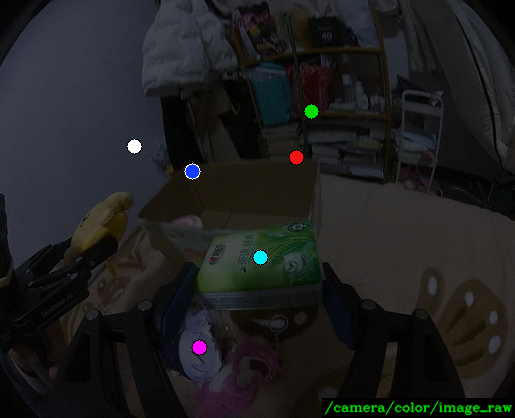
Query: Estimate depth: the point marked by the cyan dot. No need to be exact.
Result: ~4 inches.
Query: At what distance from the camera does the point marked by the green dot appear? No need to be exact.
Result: ~33 inches.
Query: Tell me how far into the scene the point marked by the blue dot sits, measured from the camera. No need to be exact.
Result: ~14 inches.
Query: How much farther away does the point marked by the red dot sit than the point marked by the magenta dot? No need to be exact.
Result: ~35 inches.
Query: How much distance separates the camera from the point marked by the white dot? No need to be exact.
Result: ~39 inches.
